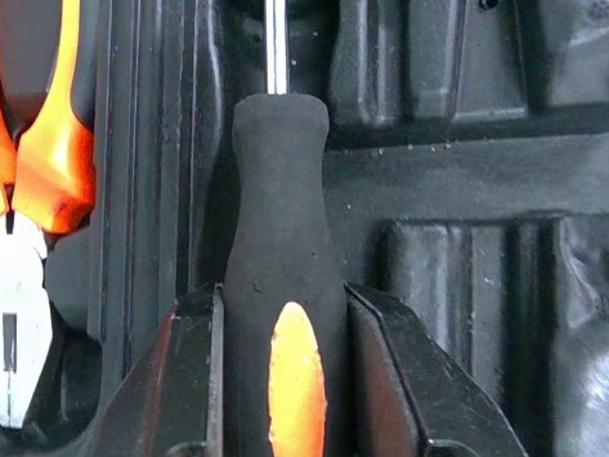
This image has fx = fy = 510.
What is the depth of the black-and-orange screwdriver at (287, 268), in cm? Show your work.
Physical span ~ 1.7 cm
Opposite edges: (227, 268), (337, 268)
Span in the image = 337 - 227 = 110 px
Distance from the camera = focal length * physical span / span in the image = 510 * 1.7 / 110 = 7.9 cm
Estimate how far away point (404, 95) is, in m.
0.095
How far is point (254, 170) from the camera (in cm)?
8.3
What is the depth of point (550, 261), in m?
0.084
